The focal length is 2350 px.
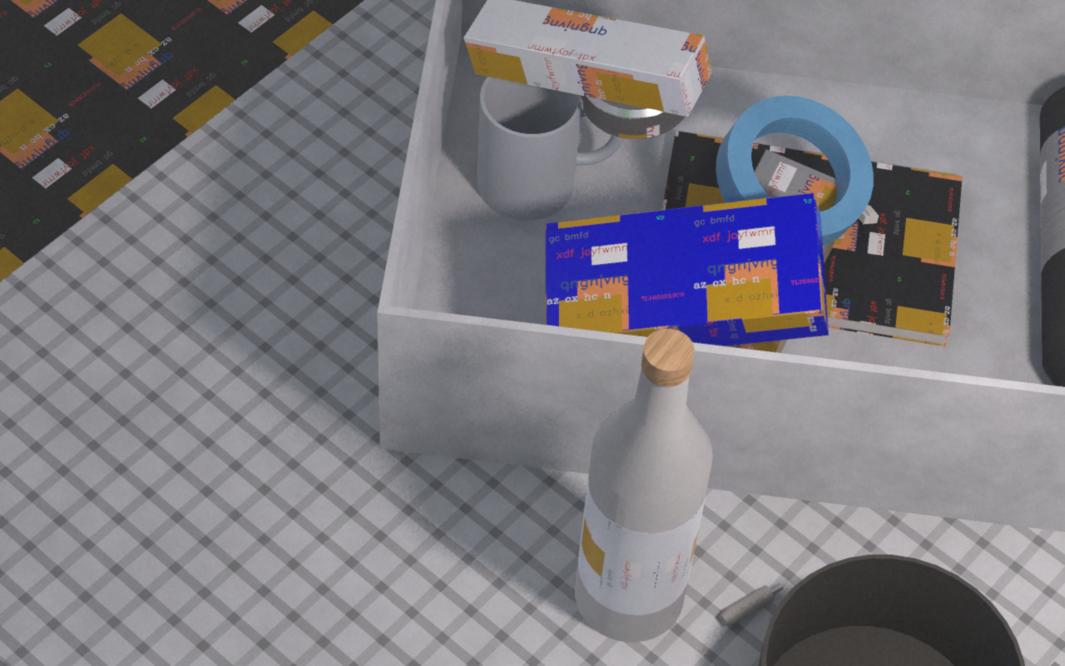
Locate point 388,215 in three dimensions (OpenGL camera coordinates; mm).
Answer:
(-111, 90, -1806)

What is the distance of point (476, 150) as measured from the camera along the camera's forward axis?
1.84 m

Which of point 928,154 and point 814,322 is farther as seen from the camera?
point 928,154

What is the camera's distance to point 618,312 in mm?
1609

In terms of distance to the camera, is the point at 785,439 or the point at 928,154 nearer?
the point at 785,439

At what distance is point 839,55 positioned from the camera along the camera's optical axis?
1.87 meters

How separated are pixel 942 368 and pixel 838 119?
0.20 metres

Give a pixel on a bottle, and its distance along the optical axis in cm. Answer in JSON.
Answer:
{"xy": [644, 500], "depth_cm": 145.4}

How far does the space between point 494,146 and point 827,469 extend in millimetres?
347

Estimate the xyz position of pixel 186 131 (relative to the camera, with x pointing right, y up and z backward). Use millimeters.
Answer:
(-438, 255, -2980)

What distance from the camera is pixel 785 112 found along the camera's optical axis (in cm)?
169.4

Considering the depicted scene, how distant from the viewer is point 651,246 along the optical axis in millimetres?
1628

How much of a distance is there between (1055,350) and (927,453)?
0.15 meters

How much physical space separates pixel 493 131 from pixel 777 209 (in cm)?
23.7

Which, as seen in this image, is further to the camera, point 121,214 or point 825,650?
point 121,214

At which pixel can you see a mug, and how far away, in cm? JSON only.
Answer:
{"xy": [530, 161], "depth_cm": 174.5}

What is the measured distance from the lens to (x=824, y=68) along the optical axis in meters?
1.89

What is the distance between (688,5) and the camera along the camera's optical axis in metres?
1.85

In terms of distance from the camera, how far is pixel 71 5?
3.09 m
